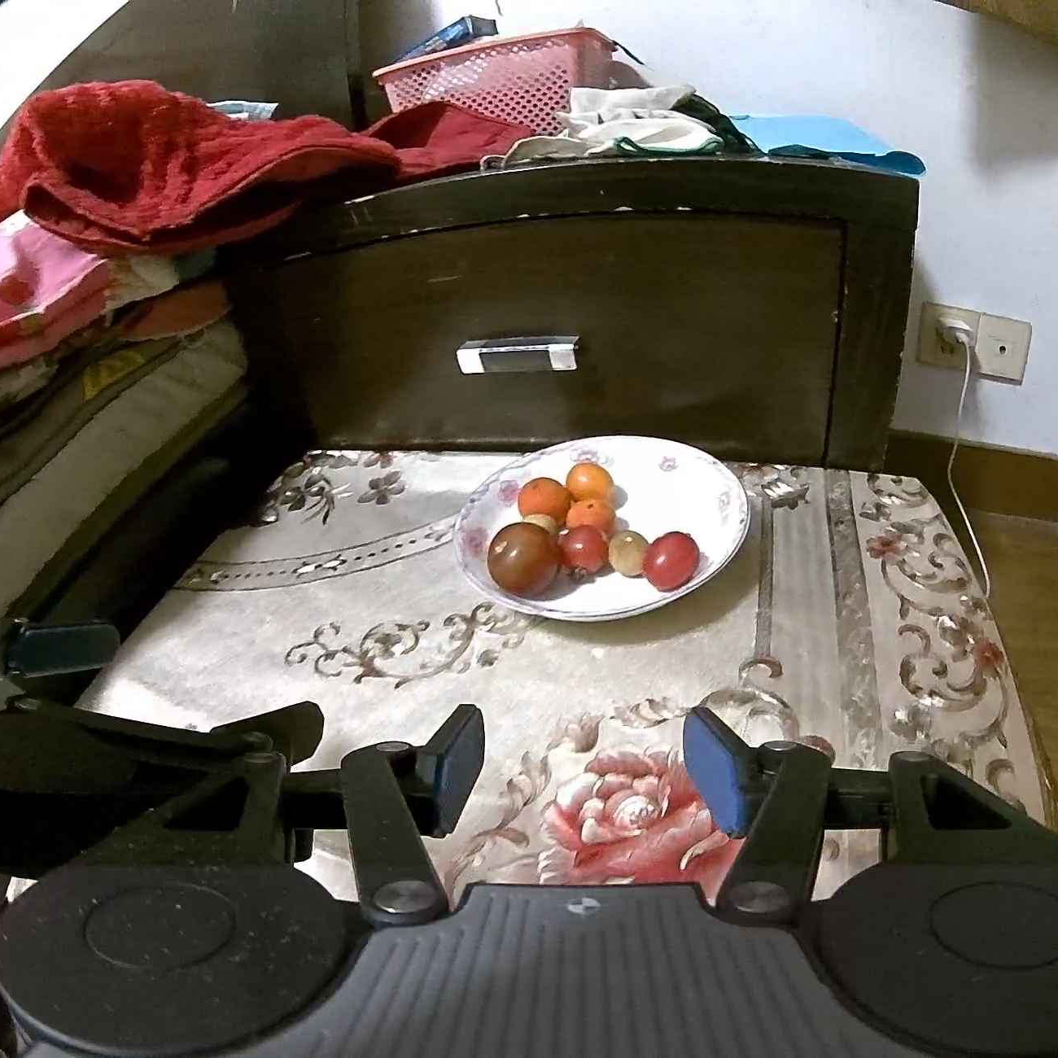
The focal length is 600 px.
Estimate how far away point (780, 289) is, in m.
0.345
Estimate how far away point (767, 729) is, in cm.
26.9
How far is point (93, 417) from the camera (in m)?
0.330
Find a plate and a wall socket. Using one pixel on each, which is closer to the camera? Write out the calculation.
Plate: pixel (671, 487), depth: about 40.3 cm
Wall socket: pixel (1000, 339), depth: about 63.2 cm
Comparison: 40.3 < 63.2
Closer: plate
